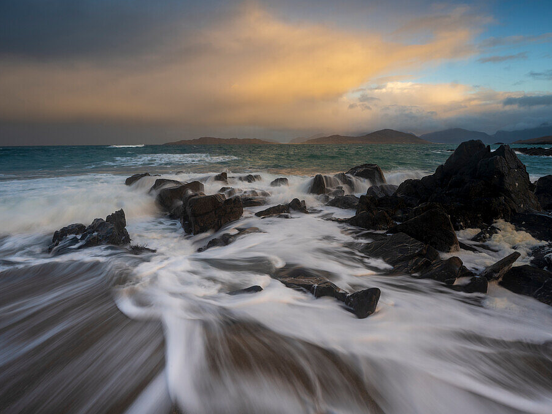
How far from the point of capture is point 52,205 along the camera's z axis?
9.70 meters

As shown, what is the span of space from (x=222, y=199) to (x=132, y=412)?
6700 millimetres

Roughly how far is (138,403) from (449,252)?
5.44 m

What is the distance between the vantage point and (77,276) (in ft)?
16.0

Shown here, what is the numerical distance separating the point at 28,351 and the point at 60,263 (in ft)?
10.4

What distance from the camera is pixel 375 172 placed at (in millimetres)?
15005

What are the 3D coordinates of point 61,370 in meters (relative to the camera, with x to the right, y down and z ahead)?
(-1.94, 1.49, 2.60)

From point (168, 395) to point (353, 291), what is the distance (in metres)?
2.70

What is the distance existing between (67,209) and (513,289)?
11.8 m

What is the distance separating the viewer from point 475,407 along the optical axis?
2007 millimetres

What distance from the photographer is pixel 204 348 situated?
275 cm

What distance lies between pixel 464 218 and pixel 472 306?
385 cm

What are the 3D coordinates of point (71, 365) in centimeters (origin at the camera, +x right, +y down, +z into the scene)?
(-189, 148, 266)

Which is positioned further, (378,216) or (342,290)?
(378,216)

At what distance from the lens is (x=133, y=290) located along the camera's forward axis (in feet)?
13.6

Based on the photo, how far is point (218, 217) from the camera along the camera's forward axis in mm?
8130

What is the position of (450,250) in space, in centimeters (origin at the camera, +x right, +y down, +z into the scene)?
(352, 87, 508)

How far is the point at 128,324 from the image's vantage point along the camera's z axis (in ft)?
10.7

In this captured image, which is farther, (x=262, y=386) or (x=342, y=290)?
(x=342, y=290)

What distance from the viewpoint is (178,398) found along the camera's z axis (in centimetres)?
216

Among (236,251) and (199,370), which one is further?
(236,251)

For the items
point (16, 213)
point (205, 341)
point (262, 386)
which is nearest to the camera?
point (262, 386)

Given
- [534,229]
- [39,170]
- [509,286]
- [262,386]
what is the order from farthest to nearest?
[39,170], [534,229], [509,286], [262,386]
